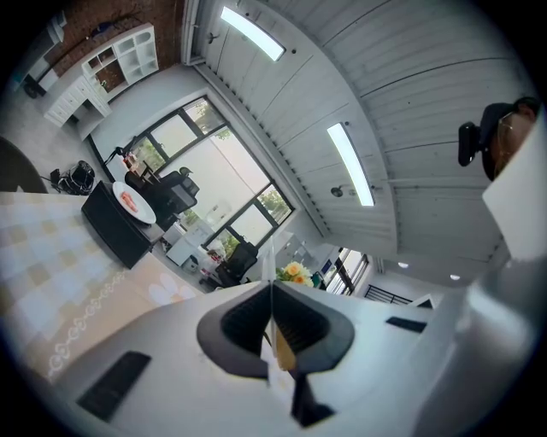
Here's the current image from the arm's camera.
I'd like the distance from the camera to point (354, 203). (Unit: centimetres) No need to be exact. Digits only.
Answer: 217
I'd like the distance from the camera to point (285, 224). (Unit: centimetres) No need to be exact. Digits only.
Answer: 292
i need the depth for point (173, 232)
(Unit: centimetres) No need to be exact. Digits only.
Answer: 185
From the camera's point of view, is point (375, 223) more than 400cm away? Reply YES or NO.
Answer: NO
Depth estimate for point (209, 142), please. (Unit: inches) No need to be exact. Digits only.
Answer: 92
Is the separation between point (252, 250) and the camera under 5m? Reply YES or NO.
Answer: YES
